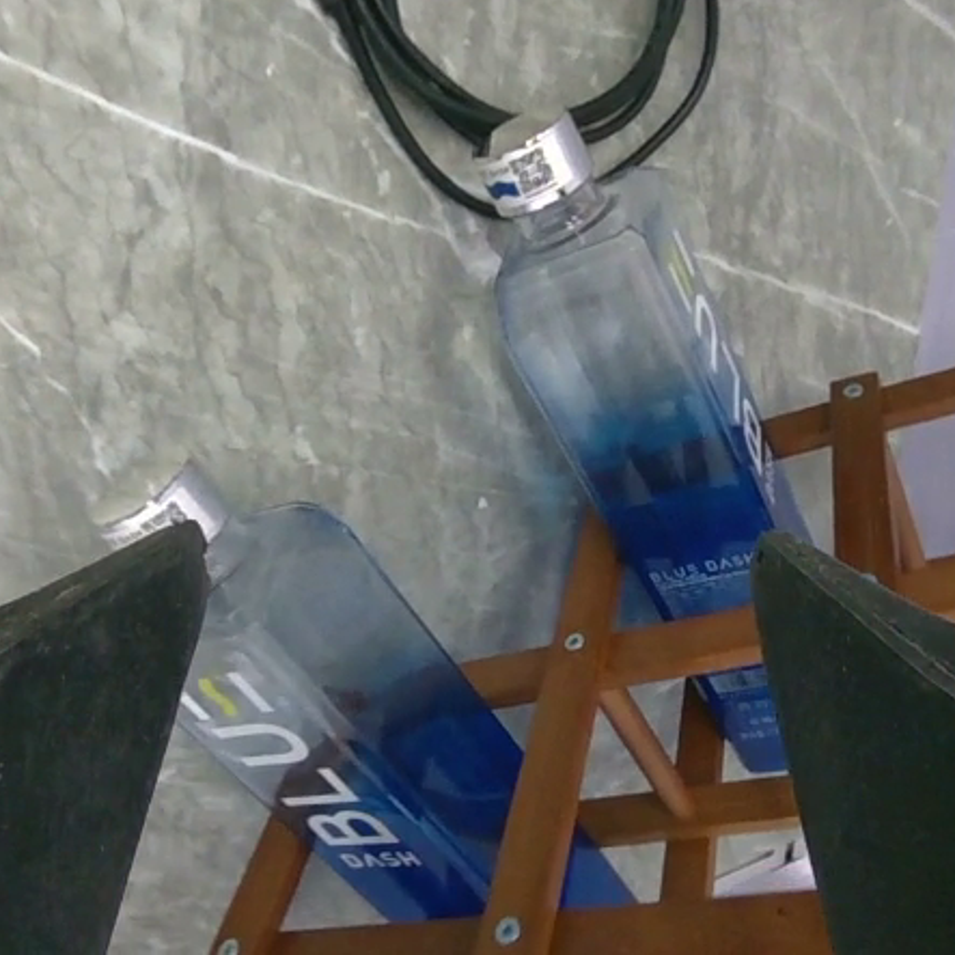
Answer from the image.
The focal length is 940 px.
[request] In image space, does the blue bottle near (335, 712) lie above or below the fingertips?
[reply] In the image, the blue bottle near (335, 712) is below the fingertips.
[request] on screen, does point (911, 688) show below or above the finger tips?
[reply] Point (911, 688) appears below the finger tips in the image.
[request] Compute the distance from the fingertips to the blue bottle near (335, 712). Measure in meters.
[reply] About 0.148 m straight-line.
